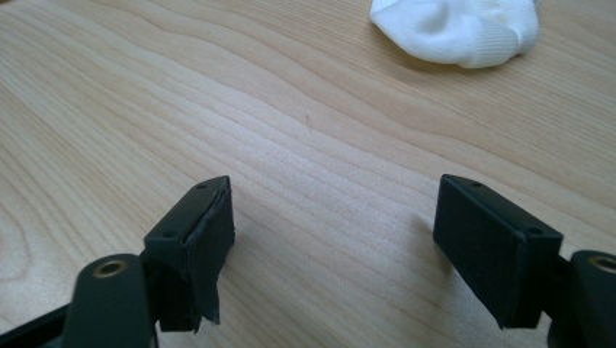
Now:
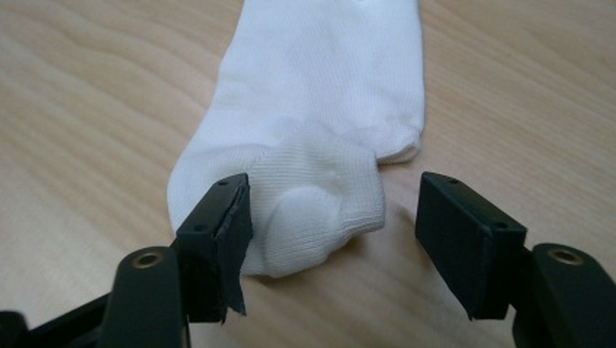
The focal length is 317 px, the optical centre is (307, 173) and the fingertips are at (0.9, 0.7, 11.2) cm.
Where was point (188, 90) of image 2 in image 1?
[270, 67]
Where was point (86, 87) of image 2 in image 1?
[173, 64]
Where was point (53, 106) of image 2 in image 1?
[143, 80]
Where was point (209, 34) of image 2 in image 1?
[282, 21]
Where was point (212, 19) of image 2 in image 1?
[282, 9]
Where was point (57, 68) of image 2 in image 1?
[144, 49]
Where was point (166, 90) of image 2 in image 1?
[249, 67]
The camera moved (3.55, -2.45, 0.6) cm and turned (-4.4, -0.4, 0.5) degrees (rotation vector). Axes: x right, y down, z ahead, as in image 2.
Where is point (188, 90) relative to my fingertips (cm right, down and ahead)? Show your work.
In image 1: (270, 67)
Lens distortion: small
With the camera's turn undone = (270, 67) rotated by (4.4, 0.4, -0.5) degrees = (270, 40)
Disparity in x = 270 - 188 = 82 px
Pixels from centre = 270 - 307 = -37 px
Depth = (focal length * move right - pixels from centre * move ahead) / disparity = (317 * 3.55 - (-37) * 0.6) / 82 = (1125.35 - (-22.2)) / 82 = 1147.55 / 82 = 14.0 cm
Right of the camera = (x - centre x) * depth / focal length = (188 - 307) * 14.0 / 317 = -5.3 cm
Down from the camera = (y - centre y) * depth / focal length = (90 - 173) * 14.0 / 317 = -3.7 cm
Offset = (right, down, depth) - fingertips = (-5.3, -3.7, 14.0) - (0.9, 0.7, 11.2) = (-6.2, -4.4, 2.8) cm
Between the fingers? no
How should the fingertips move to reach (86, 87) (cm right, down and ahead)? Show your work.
In image 1: (173, 64)
Lens distortion: small
With the camera's turn undone = (173, 64) rotated by (4.4, 0.4, -0.5) degrees = (171, 38)
Disparity in x = 171 - 86 = 85 px
Pixels from centre = 171 - 307 = -136 px
Depth = (focal length * move right - pixels from centre * move ahead) / disparity = (317 * 3.55 - (-136) * 0.6) / 85 = (1125.35 - (-81.6)) / 85 = 1206.95 / 85 = 14.2 cm
Right of the camera = (x - centre x) * depth / focal length = (86 - 307) * 14.2 / 317 = -9.9 cm
Down from the camera = (y - centre y) * depth / focal length = (87 - 173) * 14.2 / 317 = -3.9 cm
Offset = (right, down, depth) - fingertips = (-9.9, -3.9, 14.2) - (0.9, 0.7, 11.2) = (-10.8, -4.6, 3.0) cm
Between the fingers? no
